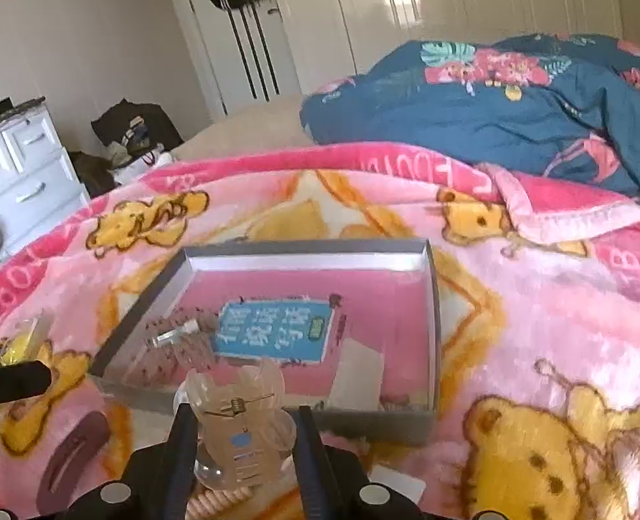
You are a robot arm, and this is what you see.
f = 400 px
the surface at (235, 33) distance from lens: 2975 mm
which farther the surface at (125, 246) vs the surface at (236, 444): the surface at (125, 246)
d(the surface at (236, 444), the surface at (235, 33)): 3546 mm
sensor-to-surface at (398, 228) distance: 523 mm
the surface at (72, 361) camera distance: 384 mm
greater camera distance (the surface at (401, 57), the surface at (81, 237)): the surface at (401, 57)
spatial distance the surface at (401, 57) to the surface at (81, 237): 692 mm
